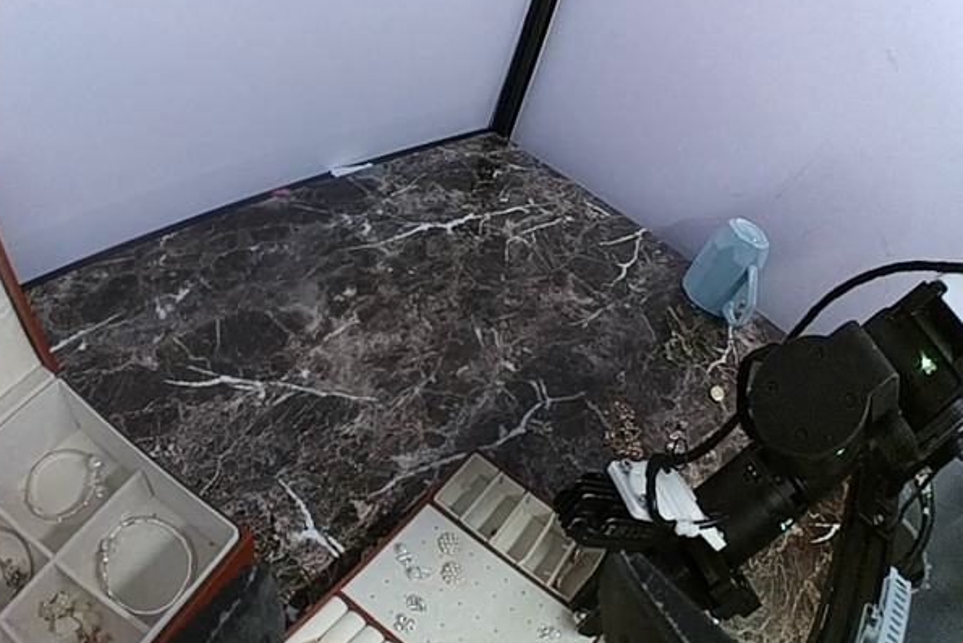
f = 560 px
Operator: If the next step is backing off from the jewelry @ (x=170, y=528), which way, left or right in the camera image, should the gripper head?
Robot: right
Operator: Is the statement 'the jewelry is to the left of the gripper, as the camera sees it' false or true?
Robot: true
